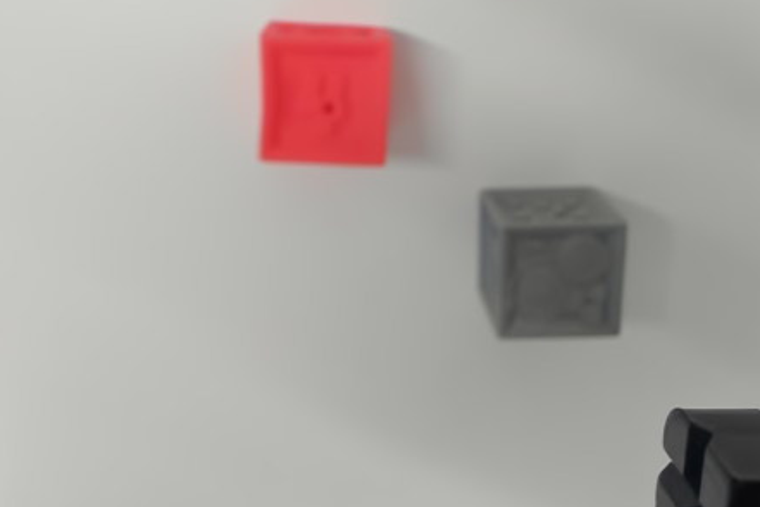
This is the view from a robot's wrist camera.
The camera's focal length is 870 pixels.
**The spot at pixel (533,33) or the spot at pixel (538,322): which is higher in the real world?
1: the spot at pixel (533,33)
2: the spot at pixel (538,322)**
2

